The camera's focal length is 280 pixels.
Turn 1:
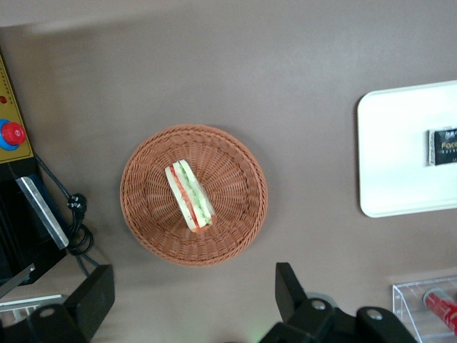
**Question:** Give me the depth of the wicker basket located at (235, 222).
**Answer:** 60.0 cm

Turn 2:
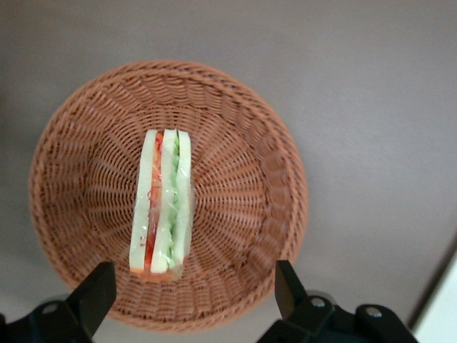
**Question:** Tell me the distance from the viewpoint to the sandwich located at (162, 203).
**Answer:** 24.9 cm

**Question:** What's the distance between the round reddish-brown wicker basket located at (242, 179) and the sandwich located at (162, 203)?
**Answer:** 10.8 cm

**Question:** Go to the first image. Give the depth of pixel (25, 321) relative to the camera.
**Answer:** 9.7 cm

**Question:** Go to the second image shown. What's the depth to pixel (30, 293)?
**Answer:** 36.6 cm

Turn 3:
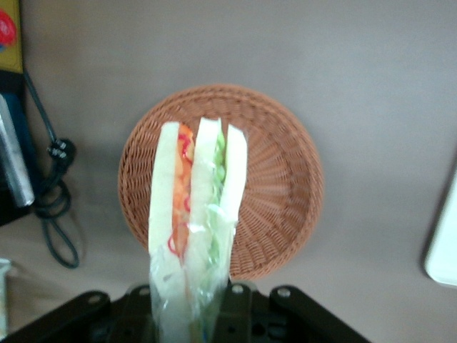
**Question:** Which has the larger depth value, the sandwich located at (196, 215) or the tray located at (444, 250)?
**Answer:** the tray

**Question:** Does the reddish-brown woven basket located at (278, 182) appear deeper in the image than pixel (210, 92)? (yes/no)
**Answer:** yes

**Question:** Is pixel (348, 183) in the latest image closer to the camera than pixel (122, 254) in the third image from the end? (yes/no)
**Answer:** yes

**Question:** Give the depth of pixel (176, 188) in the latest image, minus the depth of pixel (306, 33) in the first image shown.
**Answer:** -37.8 cm

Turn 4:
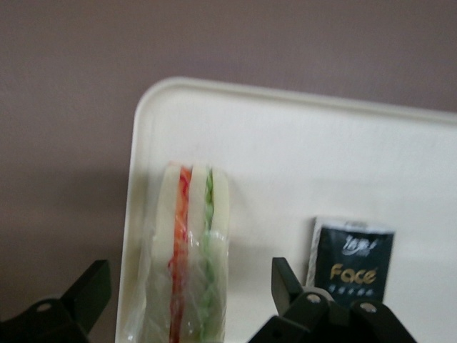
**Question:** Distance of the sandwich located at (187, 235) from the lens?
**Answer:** 17.6 cm

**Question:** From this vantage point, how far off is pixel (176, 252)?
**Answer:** 17.2 cm

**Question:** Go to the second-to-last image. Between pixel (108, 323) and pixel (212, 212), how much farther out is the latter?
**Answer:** 4.7 cm

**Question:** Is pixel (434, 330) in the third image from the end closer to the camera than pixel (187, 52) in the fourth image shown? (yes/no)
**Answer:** no

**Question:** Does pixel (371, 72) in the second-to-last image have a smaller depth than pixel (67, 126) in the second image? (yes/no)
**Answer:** no

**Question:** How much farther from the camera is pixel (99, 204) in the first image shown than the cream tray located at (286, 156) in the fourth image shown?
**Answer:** 39.3 cm

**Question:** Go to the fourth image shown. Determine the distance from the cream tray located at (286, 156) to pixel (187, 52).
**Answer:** 11.2 cm

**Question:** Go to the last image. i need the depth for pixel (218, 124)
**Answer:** 21.7 cm

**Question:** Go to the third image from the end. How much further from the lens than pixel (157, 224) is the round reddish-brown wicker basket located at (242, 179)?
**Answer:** 8.5 cm

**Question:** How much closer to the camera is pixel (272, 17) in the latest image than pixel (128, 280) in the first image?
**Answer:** 44.4 cm

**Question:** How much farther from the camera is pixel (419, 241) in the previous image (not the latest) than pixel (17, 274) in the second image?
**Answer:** 8.5 cm

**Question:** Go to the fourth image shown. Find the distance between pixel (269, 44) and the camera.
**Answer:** 21.2 cm

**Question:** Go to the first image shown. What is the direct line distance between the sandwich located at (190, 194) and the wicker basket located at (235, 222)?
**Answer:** 14.0 cm

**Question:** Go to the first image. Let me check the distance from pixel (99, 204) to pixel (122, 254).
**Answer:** 12.9 cm

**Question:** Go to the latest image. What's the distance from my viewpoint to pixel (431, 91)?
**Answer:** 21.3 cm

